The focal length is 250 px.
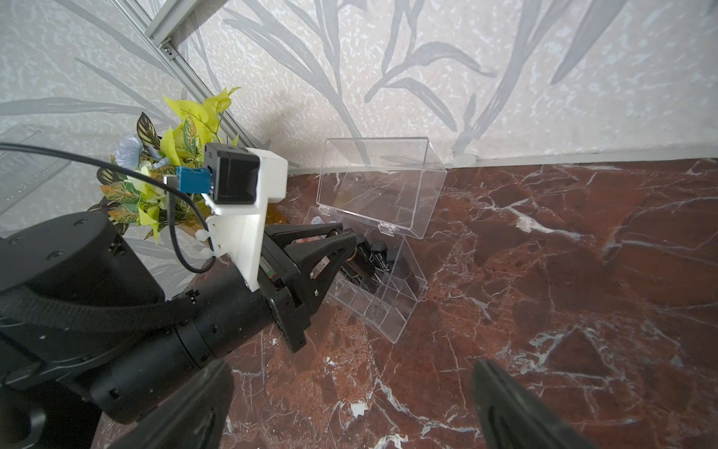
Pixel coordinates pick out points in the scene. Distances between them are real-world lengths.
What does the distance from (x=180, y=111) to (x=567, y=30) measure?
0.55 meters

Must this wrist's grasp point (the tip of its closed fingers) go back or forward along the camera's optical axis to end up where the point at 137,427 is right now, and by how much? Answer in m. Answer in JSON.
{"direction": "back", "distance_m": 0.032}

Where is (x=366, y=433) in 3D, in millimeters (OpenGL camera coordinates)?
(17, -207, -271)

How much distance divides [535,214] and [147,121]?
2.191ft

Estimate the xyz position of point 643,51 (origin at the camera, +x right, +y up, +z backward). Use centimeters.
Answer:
(31.3, 17.4, -26.9)

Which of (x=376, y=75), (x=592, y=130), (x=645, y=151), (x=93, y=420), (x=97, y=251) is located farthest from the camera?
(x=376, y=75)

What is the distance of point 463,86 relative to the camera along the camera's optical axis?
377 mm

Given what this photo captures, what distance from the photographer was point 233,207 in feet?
0.52

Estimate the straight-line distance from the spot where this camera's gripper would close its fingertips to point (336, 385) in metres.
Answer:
0.26

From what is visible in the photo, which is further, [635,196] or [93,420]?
[635,196]

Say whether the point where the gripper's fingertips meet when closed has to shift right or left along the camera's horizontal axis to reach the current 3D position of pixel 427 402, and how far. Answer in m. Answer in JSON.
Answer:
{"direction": "right", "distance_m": 0.080}

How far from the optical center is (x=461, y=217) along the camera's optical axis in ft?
1.23

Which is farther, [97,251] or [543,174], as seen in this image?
[543,174]

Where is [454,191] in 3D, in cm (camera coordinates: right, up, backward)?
(16.8, 5.2, -40.9)

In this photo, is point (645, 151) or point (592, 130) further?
point (592, 130)

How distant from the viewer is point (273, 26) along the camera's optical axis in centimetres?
44.7

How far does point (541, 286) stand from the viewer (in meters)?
0.28

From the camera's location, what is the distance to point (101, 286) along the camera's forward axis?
128 millimetres

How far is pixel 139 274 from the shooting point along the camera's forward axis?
0.15 m

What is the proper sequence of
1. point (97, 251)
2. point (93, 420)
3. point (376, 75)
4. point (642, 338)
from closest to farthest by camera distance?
point (97, 251) → point (93, 420) → point (642, 338) → point (376, 75)

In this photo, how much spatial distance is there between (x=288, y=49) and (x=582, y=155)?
50.3cm

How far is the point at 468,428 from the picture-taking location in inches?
9.30

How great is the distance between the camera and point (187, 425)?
0.07 metres

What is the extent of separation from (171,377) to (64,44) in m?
0.70

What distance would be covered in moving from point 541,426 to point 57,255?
0.20 metres

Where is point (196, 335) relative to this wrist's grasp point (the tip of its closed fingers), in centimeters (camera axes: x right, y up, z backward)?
(-10.4, -1.8, -7.5)

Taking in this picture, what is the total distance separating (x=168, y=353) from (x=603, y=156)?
508 mm
